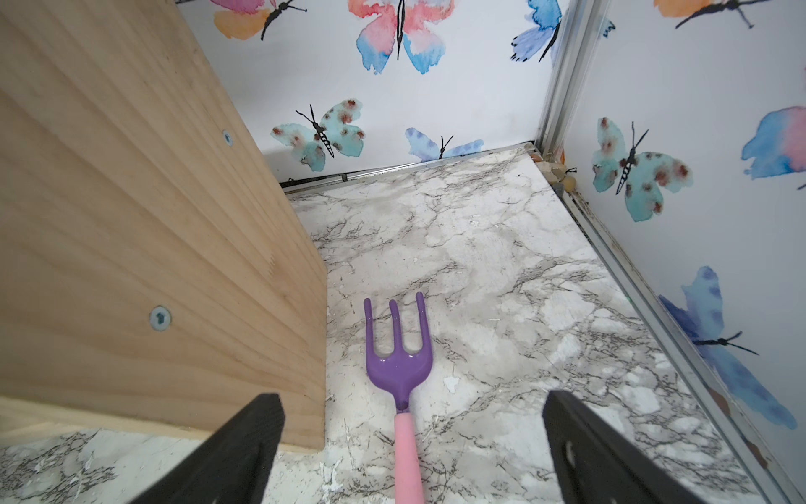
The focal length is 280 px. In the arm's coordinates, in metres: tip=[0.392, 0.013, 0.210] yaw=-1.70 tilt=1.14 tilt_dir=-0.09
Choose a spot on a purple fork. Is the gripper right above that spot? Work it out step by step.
Purple fork: at (396, 373)
Spot straight below the gripper: (432, 463)
Offset right in the picture ≈ -0.033 m
Offset up in the picture ≈ 0.068 m
Picture right, in the arm's axes = (cos(yaw), sin(yaw)) = (cos(-1.70), sin(-1.70)) = (-0.129, -0.992)
Picture up, in the arm's axes = (-sin(yaw), cos(yaw)) = (0.992, -0.129)
Move = offset right × picture right + offset up × picture up = -0.033 × (-0.129, -0.992) + 0.068 × (0.992, -0.129) = (0.072, 0.024) m
Goal = tip + move = (0.392, 0.013) + (0.072, 0.024) = (0.464, 0.037) m
Distance to move = √(0.072² + 0.024²) = 0.076 m
Lined up (within 0.02 m)? 0.076 ≥ 0.02, so no
